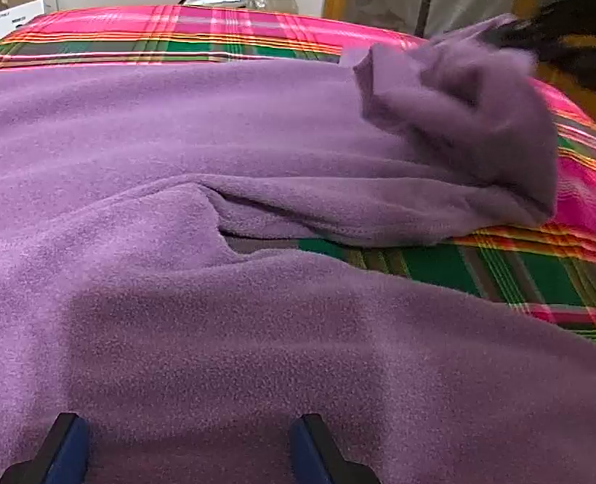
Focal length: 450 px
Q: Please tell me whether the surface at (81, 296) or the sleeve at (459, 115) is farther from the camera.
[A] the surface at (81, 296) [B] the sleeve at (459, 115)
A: [B] the sleeve at (459, 115)
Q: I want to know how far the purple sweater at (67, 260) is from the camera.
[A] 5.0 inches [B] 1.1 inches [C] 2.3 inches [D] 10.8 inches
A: [A] 5.0 inches
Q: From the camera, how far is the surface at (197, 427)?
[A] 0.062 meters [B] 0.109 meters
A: [B] 0.109 meters
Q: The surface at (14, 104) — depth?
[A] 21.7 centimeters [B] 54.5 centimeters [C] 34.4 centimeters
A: [A] 21.7 centimeters
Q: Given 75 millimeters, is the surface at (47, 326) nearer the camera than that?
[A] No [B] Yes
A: [A] No
